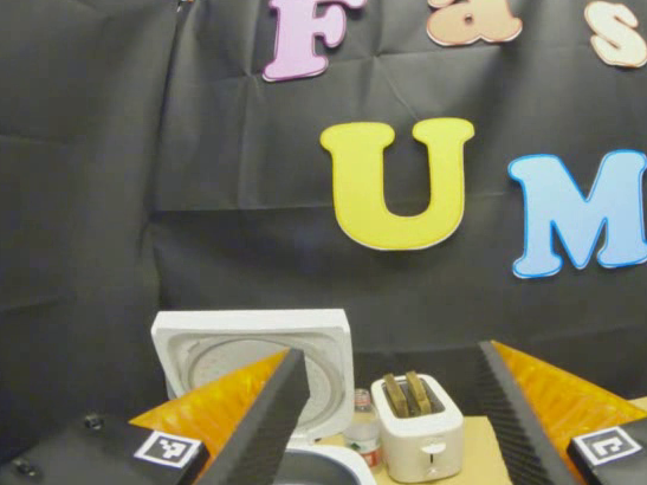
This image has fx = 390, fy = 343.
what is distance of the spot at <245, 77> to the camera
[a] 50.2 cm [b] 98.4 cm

b

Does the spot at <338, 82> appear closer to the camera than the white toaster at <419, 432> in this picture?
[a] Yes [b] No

b

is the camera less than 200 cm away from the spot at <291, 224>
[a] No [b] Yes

b

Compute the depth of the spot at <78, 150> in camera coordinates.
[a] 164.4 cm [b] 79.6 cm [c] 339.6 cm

b

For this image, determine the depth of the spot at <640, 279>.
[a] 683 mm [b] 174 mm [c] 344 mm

a

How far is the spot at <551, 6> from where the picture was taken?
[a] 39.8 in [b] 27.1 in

b

